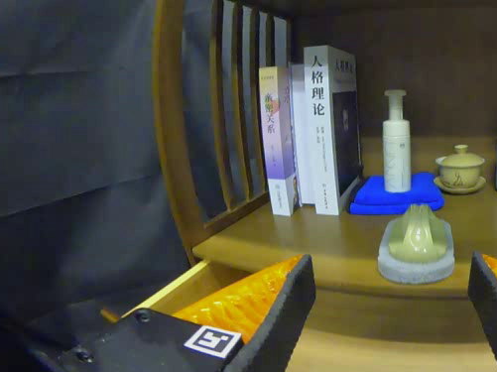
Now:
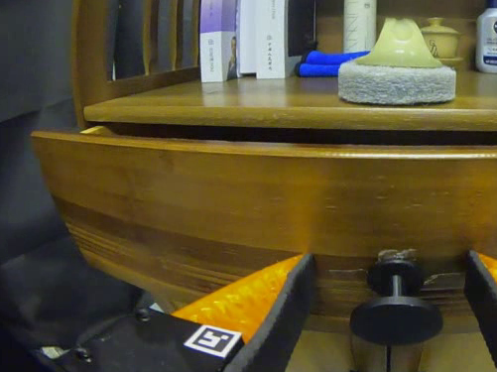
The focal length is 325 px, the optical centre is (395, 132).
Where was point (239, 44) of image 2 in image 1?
[299, 183]
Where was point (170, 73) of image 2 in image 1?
[247, 205]
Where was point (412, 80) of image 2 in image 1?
[421, 274]
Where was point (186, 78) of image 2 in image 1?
[260, 205]
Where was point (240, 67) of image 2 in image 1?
[302, 200]
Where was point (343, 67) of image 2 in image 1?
[380, 254]
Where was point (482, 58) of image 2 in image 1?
out of view
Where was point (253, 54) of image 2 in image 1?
[312, 196]
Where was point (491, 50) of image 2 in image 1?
out of view
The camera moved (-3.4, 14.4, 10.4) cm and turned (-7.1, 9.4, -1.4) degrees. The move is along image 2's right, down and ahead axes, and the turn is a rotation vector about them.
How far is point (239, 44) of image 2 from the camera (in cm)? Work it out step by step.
Same point in image 1: (299, 183)
Lens distortion: too large to triangulate
Estimated depth ~ 34.4 cm
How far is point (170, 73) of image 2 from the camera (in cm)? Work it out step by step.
Same point in image 1: (247, 205)
Lens distortion: too large to triangulate
Estimated depth ~ 30.4 cm
